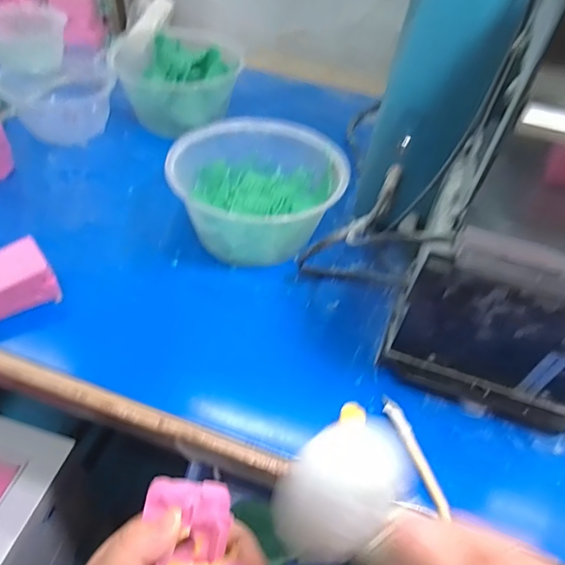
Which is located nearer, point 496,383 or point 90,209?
point 496,383

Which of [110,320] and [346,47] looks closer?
[110,320]

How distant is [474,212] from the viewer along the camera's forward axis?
290 millimetres

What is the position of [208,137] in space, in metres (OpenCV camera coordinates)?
(-0.076, -0.142, 0.488)

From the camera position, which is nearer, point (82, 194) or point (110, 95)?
point (82, 194)

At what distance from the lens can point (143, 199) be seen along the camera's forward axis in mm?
524

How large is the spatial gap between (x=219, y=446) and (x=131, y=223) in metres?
0.273

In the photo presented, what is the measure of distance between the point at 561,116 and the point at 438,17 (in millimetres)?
187

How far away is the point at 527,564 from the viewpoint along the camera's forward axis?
20.9 cm

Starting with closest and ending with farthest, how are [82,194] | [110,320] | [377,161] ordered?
[110,320] → [377,161] → [82,194]

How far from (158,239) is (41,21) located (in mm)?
496

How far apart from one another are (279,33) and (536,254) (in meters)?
0.735

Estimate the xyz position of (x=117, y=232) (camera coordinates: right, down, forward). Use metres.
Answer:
(-0.172, -0.049, 0.482)

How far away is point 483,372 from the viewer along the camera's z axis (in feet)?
1.188

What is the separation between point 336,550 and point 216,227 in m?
0.306

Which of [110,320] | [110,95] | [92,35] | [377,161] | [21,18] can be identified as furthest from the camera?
[92,35]

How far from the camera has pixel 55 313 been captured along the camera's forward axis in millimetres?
399

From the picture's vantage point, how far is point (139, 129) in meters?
0.609

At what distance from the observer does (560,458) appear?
0.341m

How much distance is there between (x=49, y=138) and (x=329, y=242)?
39.8 centimetres

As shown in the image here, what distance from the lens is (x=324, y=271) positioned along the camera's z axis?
46.0 cm

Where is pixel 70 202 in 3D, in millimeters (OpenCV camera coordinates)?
(-233, -84, 510)

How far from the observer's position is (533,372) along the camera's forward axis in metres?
0.343
